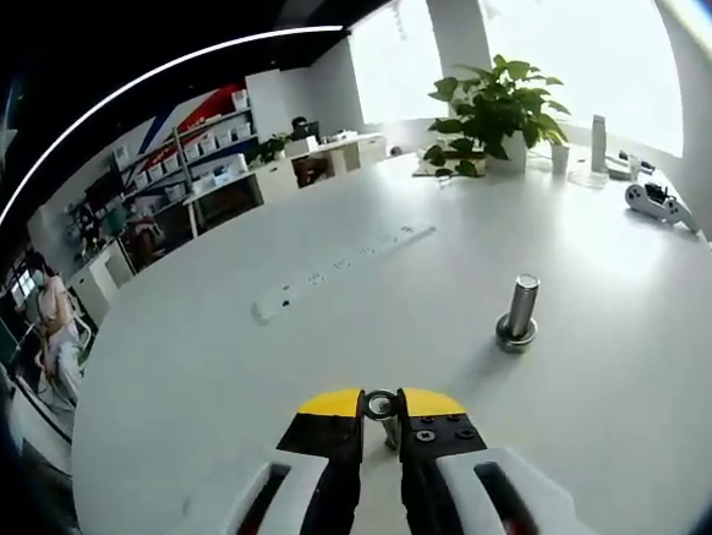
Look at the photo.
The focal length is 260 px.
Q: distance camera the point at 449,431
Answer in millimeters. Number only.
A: 70
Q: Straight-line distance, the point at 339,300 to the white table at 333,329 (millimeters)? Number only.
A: 45
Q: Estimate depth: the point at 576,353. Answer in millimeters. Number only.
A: 148
